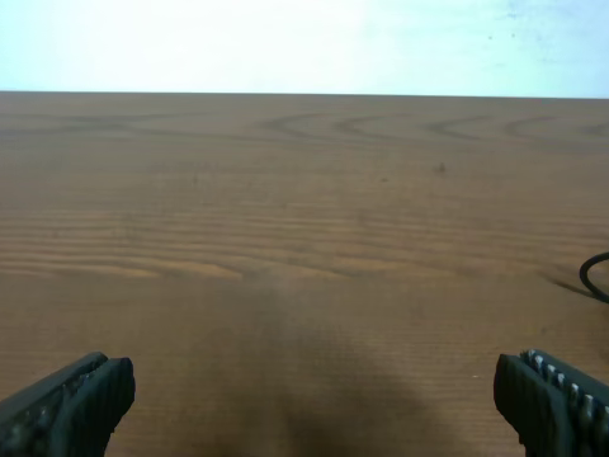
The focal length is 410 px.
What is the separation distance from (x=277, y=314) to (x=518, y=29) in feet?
1.608

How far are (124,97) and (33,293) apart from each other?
0.365 meters

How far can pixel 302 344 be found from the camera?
0.862ft

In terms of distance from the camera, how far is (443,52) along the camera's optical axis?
53.8 cm

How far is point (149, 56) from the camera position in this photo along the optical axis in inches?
21.75

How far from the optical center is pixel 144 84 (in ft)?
1.891

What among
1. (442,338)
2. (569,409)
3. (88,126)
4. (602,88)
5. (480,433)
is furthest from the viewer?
(602,88)

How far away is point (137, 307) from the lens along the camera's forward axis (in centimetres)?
28.8

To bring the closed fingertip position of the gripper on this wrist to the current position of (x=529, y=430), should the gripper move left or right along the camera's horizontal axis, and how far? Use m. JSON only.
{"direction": "right", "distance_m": 0.048}

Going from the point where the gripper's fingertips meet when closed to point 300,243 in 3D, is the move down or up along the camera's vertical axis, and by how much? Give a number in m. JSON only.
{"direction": "up", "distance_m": 0.022}

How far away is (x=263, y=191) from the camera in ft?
1.302

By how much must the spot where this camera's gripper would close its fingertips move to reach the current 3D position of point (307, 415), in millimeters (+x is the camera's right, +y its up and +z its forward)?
(0, -70, 132)

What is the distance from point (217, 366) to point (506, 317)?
19.4 centimetres

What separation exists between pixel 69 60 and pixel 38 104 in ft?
0.237

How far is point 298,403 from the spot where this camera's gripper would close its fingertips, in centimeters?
15.2

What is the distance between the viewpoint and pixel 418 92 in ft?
1.874

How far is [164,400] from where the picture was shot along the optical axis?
0.235m

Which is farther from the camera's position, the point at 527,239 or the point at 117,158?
the point at 117,158

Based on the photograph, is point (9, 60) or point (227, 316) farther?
point (9, 60)

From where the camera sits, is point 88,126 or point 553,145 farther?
point 88,126

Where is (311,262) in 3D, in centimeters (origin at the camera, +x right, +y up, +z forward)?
(0.6, -2.6, 32.1)

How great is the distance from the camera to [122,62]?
55.9 centimetres

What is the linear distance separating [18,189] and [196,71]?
0.271 meters

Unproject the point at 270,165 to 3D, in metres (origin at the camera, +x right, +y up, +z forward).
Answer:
(-0.035, 0.066, 0.434)

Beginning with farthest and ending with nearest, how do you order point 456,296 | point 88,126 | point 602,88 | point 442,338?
point 602,88 → point 88,126 → point 456,296 → point 442,338

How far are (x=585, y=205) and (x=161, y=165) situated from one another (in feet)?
1.373

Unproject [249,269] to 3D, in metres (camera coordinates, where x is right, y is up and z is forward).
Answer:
(-0.042, -0.031, 0.316)
